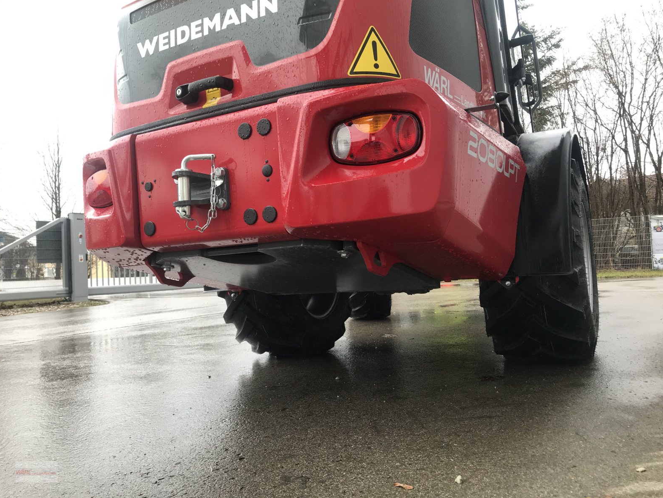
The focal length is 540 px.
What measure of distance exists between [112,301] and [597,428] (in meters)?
11.3

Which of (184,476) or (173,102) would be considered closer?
(184,476)

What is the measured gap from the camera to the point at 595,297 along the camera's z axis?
355 cm

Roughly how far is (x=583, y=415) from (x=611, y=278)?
47.3ft

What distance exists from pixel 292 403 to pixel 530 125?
2512 mm

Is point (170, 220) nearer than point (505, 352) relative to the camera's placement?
Yes

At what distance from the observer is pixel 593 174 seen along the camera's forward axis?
2433 centimetres

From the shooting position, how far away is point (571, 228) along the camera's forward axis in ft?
8.53

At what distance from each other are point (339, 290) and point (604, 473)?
5.20 ft

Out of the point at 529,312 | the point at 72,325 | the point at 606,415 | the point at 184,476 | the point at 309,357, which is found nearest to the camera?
the point at 184,476

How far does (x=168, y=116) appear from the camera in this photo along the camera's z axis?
8.53 feet

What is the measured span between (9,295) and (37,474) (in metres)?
9.63

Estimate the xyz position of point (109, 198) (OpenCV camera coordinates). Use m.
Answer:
(-1.12, -0.25, 2.72)

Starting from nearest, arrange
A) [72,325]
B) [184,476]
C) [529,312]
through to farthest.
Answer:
[184,476] < [529,312] < [72,325]

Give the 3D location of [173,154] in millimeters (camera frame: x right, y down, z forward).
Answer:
(-729, -434, 2465)

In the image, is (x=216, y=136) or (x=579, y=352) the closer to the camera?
(x=216, y=136)

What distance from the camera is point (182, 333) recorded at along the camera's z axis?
5.82 m

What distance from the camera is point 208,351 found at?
176 inches

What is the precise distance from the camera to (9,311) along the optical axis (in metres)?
9.61

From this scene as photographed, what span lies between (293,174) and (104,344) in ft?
12.9

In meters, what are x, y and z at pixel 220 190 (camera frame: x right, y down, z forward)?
(-0.47, -0.25, 2.29)

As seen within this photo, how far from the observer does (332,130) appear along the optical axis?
207cm

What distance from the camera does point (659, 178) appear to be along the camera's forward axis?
23078 mm
